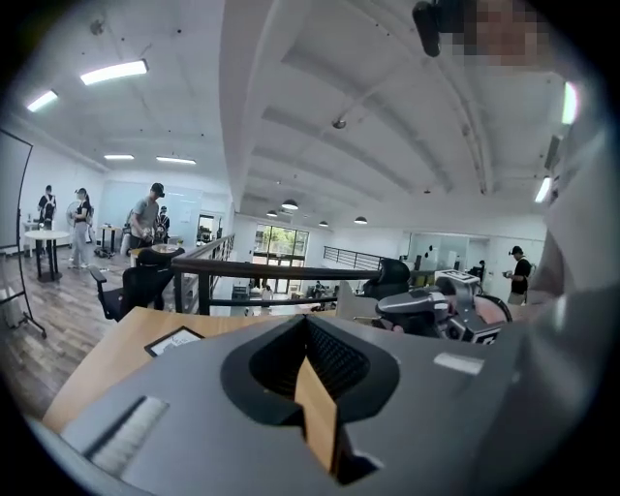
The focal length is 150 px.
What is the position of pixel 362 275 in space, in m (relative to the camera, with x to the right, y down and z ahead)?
(0.481, 0.256, 1.209)

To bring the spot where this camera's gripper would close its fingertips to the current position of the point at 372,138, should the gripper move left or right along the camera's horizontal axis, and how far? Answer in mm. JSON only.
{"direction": "right", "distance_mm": 1596}

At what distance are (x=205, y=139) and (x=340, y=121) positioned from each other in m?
4.16

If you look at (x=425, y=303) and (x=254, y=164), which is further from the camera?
(x=254, y=164)

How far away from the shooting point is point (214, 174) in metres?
4.48

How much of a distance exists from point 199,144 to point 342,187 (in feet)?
18.23

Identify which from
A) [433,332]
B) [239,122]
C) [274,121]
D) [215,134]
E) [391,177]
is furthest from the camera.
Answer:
[391,177]

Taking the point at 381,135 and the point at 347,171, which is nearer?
the point at 381,135

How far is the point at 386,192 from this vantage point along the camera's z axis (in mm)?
5795

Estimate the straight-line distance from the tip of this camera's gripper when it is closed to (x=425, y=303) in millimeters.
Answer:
171

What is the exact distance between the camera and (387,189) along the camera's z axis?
548.0 centimetres

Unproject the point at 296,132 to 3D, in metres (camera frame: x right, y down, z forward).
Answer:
(-0.257, -2.819, 3.065)

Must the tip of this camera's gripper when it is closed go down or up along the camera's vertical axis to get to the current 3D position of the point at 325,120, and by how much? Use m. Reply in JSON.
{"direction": "up", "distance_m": 2.844}

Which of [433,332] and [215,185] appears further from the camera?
[215,185]

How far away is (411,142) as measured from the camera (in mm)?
2517

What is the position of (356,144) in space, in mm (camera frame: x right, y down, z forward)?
(1309, -2736, 3366)

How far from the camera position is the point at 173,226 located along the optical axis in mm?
3946

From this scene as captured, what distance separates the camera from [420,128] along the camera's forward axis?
6.625 ft

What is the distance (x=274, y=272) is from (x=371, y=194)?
258.92 inches

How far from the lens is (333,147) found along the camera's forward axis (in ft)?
11.58

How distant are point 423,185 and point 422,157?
213.8 cm

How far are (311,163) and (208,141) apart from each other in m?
3.39

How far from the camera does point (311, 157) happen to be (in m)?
4.16

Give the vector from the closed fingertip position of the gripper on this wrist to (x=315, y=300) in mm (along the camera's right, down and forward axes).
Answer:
(53, 366, 969)

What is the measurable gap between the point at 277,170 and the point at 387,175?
3.90 meters

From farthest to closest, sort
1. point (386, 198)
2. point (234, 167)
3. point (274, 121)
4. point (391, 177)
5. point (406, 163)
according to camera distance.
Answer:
point (386, 198) → point (391, 177) → point (406, 163) → point (274, 121) → point (234, 167)

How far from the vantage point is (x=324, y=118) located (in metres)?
2.58
